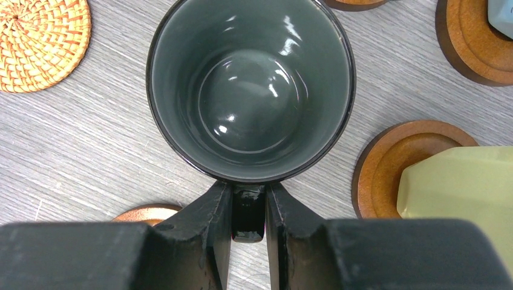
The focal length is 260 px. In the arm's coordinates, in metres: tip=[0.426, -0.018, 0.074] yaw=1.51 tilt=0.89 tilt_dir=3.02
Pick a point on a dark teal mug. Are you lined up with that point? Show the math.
Dark teal mug: pixel (251, 75)
Going straight down, the gripper lands at: (247, 179)
Error right in the picture ≈ 0.002 m
Error up in the picture ≈ 0.057 m
Picture right, in the arm's axes = (cos(yaw), sin(yaw)) = (cos(1.51), sin(1.51)) = (0.061, 0.998)
Picture up, in the arm's axes = (-sin(yaw), cos(yaw)) = (-0.998, 0.061)
Move = error right * picture right + error up * picture up = 0.002 * (0.061, 0.998) + 0.057 * (-0.998, 0.061) = (-0.057, 0.005) m
New position = tip + move = (0.426, -0.018) + (-0.057, 0.005) = (0.369, -0.013) m
Distance to move = sqrt((-0.057)^2 + 0.005^2) = 0.057 m
Lined up (within 0.02 m)? 0.057 >= 0.02, so no
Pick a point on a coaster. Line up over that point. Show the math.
Coaster: pixel (415, 139)
Going straight down, the gripper lands at: (247, 179)
Error right in the picture ≈ 0.135 m
Error up in the picture ≈ 0.025 m
Picture right, in the arm's axes = (cos(yaw), sin(yaw)) = (cos(1.51), sin(1.51)) = (0.061, 0.998)
Picture up, in the arm's axes = (-sin(yaw), cos(yaw)) = (-0.998, 0.061)
Move = error right * picture right + error up * picture up = 0.135 * (0.061, 0.998) + 0.025 * (-0.998, 0.061) = (-0.017, 0.136) m
New position = tip + move = (0.426, -0.018) + (-0.017, 0.136) = (0.409, 0.118) m
Distance to move = sqrt((-0.017)^2 + 0.136^2) = 0.137 m
Lined up already (within 0.02 m)? 0.137 >= 0.02, so no
